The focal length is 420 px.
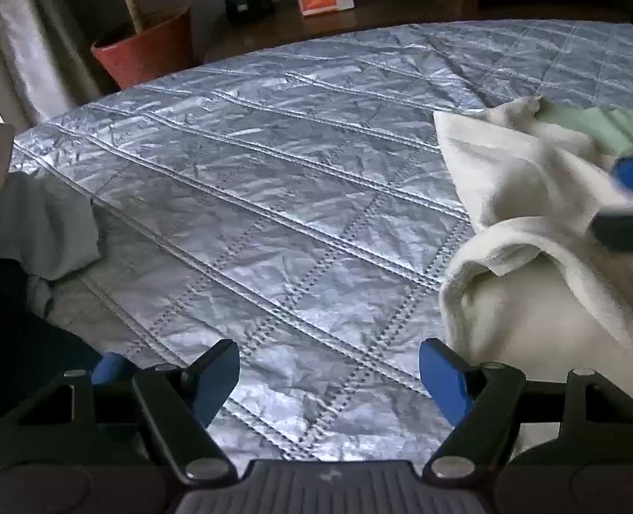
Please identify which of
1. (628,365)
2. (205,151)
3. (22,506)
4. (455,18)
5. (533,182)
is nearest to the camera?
(22,506)

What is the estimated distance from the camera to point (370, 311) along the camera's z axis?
0.626 ft

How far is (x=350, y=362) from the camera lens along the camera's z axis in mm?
176

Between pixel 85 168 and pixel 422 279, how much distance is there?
0.952 ft

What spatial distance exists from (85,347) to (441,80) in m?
0.313

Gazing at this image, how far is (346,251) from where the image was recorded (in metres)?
0.217

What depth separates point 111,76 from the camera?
0.869 metres

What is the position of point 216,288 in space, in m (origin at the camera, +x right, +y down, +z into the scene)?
(-0.050, 0.016, 0.215)

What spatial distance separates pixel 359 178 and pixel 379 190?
0.017 meters

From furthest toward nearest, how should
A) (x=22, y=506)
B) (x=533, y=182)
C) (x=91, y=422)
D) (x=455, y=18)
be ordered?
(x=455, y=18) > (x=533, y=182) > (x=91, y=422) > (x=22, y=506)

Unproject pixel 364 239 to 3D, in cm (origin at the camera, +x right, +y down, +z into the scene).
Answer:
(2.4, -0.9, 22.0)

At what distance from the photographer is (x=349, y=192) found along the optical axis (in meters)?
0.245

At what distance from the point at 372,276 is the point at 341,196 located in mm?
62

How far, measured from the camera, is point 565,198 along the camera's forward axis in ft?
0.659

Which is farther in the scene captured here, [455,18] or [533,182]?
[455,18]

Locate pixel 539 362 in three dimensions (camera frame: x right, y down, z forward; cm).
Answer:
(8.8, 4.2, 15.4)

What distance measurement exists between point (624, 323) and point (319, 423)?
0.130m

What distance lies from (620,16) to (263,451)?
1.240 meters

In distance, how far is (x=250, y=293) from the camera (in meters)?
0.209

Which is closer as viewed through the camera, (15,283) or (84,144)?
(15,283)

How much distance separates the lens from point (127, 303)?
220mm

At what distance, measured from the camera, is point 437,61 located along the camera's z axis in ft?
1.130

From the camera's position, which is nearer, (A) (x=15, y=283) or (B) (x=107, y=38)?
(A) (x=15, y=283)
